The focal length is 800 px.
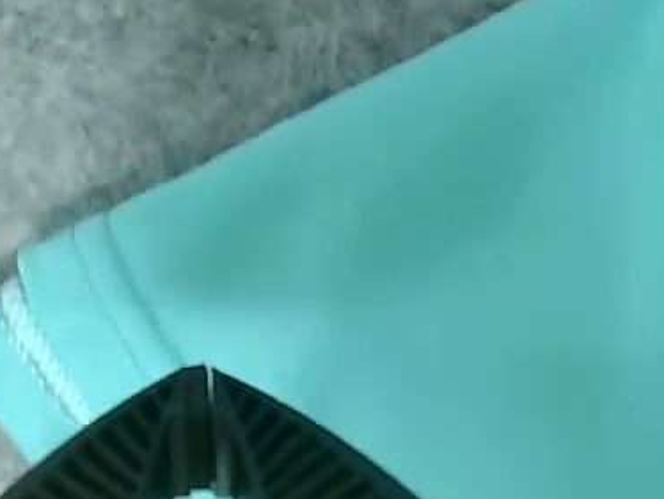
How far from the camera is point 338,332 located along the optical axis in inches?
5.46

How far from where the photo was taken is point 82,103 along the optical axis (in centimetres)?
14.3

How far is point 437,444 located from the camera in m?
0.144

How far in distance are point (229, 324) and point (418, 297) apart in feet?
0.107

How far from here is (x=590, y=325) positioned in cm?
15.0

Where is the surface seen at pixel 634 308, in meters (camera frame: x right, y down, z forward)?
(0.054, 0.011, 0.151)

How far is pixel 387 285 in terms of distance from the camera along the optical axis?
139 mm

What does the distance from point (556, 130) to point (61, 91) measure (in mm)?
89

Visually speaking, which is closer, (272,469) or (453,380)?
(272,469)

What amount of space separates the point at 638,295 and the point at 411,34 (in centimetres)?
6.2

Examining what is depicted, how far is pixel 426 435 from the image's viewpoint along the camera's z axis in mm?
143

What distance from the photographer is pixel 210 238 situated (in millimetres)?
134

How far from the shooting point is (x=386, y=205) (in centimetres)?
13.7

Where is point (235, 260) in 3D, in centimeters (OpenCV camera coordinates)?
(-1.6, 0.2, 13.5)

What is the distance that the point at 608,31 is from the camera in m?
0.142

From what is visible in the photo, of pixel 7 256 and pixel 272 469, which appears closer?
pixel 272 469

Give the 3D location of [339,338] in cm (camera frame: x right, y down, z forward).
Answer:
(0.1, 1.5, 13.9)

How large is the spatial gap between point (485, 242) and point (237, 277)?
0.043 m

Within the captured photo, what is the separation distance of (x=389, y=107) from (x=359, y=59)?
0.42 inches

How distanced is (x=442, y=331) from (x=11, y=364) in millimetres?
74

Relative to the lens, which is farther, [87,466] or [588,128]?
[588,128]
